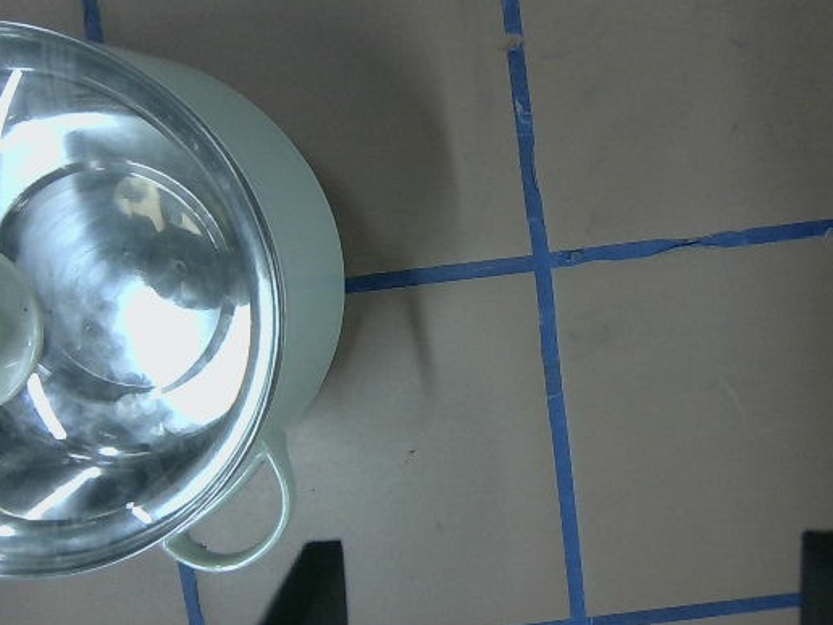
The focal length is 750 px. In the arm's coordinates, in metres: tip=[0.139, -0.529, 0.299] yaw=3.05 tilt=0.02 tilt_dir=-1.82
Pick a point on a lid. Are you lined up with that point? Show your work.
Lid: at (133, 377)
Spot straight below the gripper: (532, 340)
Offset right in the image ≈ -0.219 m
Offset up in the image ≈ -0.008 m
Image right, in the arm's axes = (cos(yaw), sin(yaw)) = (cos(3.05), sin(3.05)) = (-0.996, 0.091)
Image up, in the arm's axes = (-sin(yaw), cos(yaw)) = (-0.091, -0.996)
Move = offset right * image right + offset up * image up = -0.219 * (-0.996, 0.091) + (-0.008) * (-0.091, -0.996) = (0.219, -0.012) m
Target = tip + move = (0.139, -0.529) + (0.219, -0.012) = (0.358, -0.541) m
Distance to move = sqrt(0.219^2 + (-0.012)^2) = 0.219 m
Lined up (within 0.02 m)? 0.219 >= 0.02, so no
